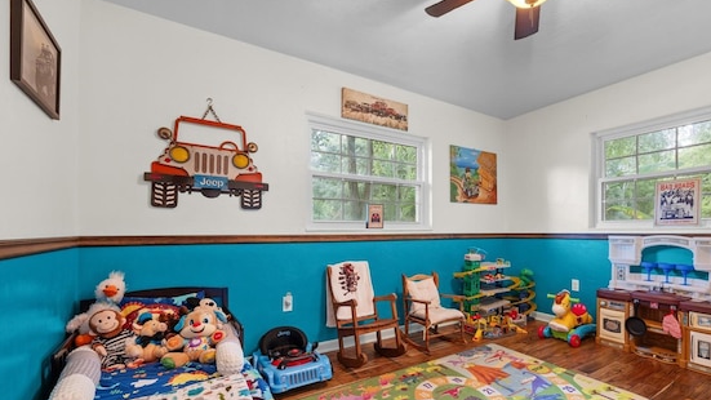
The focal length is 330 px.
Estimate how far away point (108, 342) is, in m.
1.89
